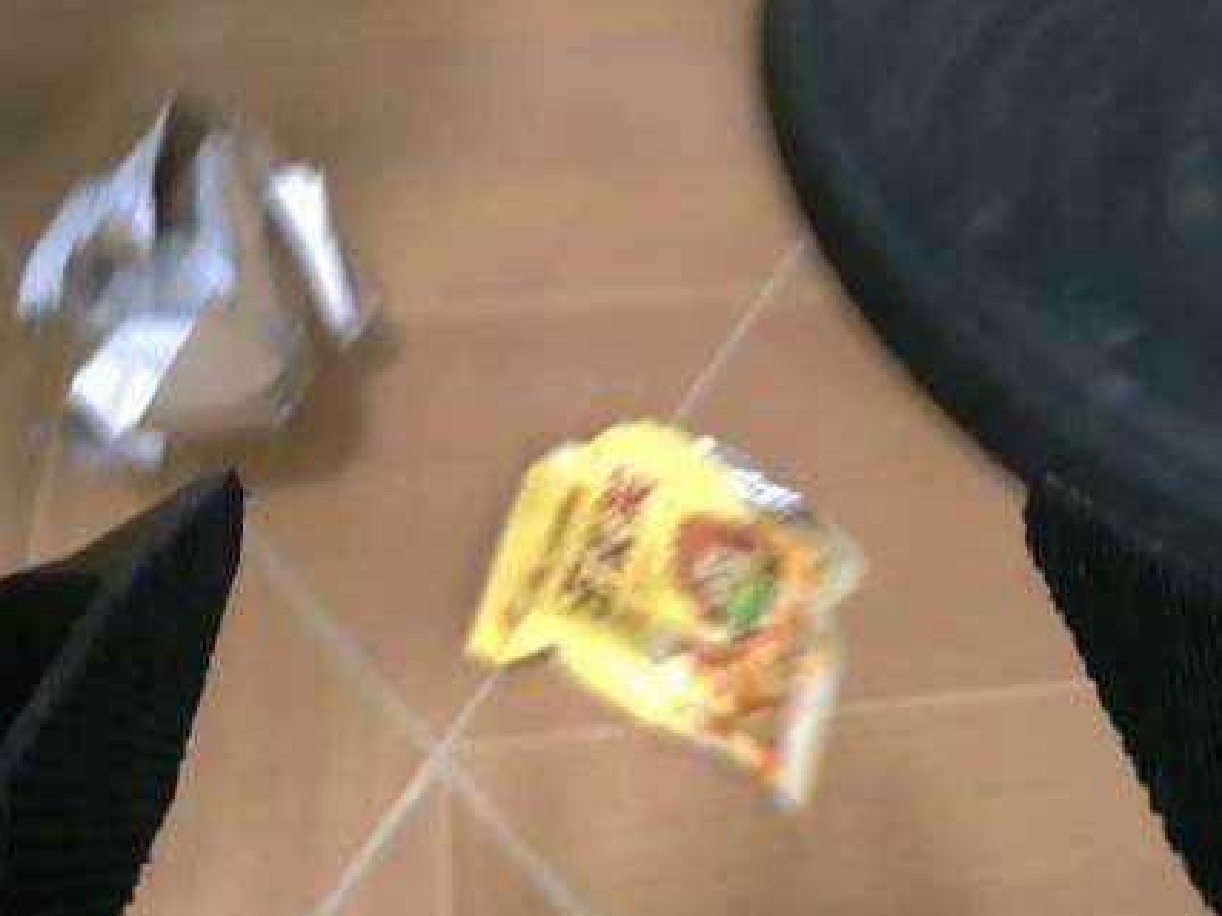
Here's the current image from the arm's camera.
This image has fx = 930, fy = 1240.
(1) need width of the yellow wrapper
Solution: about 128 millimeters
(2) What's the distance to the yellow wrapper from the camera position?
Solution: about 340 millimeters
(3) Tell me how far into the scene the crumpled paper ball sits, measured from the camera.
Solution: about 303 millimeters
